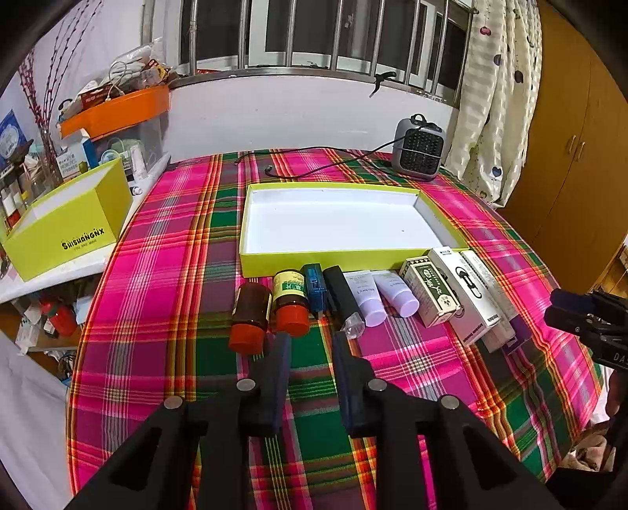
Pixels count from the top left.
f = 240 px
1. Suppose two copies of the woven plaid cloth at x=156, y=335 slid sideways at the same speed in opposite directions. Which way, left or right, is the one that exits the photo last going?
Right.
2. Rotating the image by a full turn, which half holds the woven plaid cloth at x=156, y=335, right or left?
Left.
